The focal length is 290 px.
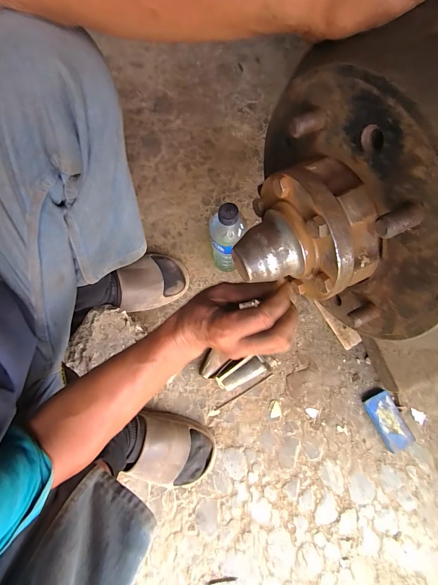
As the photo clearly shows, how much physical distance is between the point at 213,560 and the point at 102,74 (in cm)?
75.8

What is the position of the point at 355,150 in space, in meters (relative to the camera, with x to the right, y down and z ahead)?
(0.091, -0.094, 0.190)

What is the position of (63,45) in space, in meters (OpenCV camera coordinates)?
(-0.125, -0.198, 0.229)

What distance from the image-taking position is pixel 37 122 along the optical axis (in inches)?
9.42

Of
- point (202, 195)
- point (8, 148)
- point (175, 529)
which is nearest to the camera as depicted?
point (8, 148)

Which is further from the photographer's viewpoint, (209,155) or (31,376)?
(209,155)

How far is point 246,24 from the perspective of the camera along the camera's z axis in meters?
0.191

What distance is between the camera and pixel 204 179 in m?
0.725

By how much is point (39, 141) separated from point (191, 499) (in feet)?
2.042

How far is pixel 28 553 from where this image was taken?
0.275m

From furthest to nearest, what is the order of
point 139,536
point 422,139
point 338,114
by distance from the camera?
point 139,536, point 338,114, point 422,139

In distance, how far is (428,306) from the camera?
18.9cm

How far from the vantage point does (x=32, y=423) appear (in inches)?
12.67

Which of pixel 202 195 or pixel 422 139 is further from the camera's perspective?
pixel 202 195

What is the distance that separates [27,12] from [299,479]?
0.736 metres

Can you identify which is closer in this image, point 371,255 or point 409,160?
point 409,160

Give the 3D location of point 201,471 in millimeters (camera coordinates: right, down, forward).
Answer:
(-32, 336, 537)

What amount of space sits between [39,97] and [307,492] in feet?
2.323

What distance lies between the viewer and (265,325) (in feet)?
0.870

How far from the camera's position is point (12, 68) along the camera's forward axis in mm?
218

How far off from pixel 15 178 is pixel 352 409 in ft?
2.201

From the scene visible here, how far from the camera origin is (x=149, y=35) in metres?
0.212

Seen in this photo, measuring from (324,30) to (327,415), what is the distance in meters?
0.616
